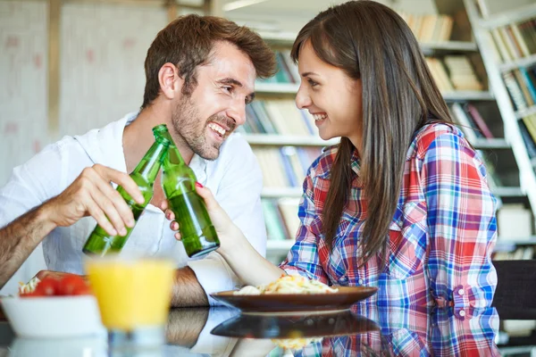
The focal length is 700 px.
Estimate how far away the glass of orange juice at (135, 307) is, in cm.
72.0
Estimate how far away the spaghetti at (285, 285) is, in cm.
109.3
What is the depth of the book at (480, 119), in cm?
398.6
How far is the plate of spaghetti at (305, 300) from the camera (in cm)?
106.2
